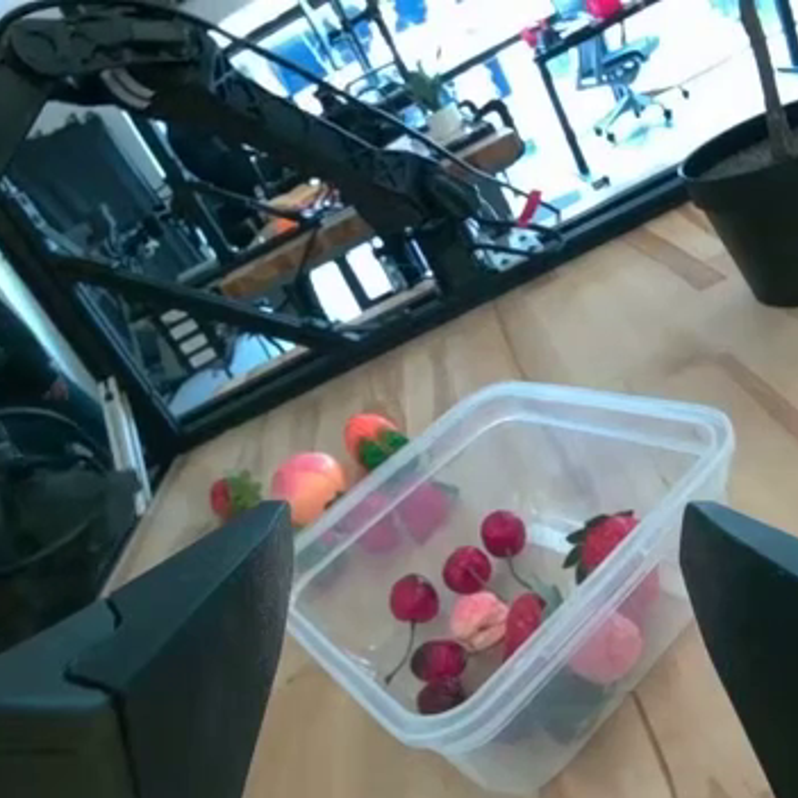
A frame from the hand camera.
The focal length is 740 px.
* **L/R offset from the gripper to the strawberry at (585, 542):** 2.0 inches to the right
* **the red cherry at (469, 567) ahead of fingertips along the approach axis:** 8.5 inches
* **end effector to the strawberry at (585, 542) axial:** 7.1 inches
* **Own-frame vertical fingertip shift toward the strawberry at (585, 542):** Down
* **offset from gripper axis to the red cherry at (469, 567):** 0.1 inches to the right / 5.6 inches down
